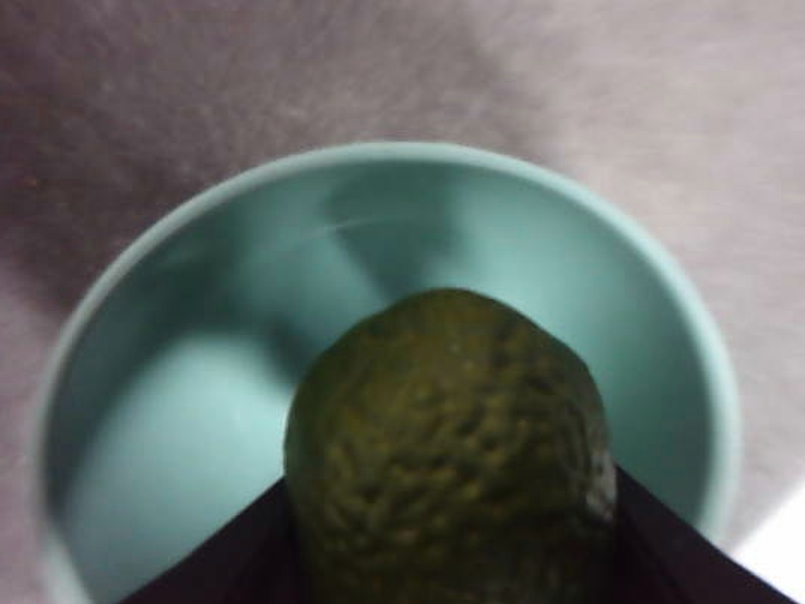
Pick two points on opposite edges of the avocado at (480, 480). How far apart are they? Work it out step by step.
Actual size: about 4.4 cm
Opposite edges: (287, 480), (615, 480)
Apparent size = 615 - 287 = 328 px
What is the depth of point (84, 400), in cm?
14.0
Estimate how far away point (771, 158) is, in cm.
17.2
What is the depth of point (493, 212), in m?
0.164
